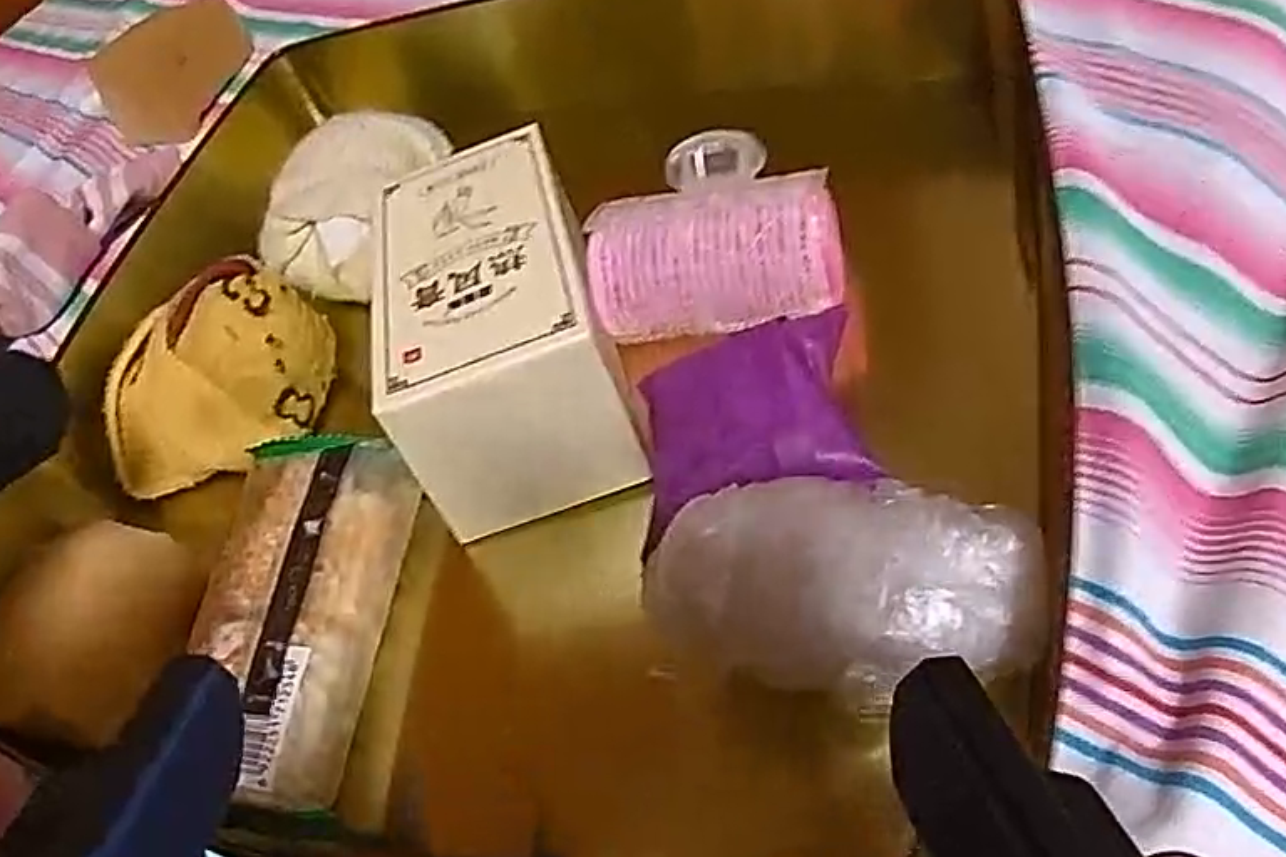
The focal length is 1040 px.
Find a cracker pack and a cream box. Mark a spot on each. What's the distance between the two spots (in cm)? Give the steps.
Cracker pack: pixel (312, 603), depth ≈ 23.3 cm
Cream box: pixel (484, 337), depth ≈ 22.6 cm
Difference in the image plane ≈ 7.4 cm
Depth difference = 23.3 - 22.6 = 0.7 cm
Total distance = √(difference in the image plane² + depth difference²) = √(7.4² + 0.7²) = 7.4 cm
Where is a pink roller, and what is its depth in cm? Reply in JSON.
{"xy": [712, 263], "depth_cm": 25.6}
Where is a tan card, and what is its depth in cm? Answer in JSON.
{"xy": [171, 69], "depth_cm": 47.1}
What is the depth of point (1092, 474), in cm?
21.4
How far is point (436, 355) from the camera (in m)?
0.228
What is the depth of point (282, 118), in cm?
38.1
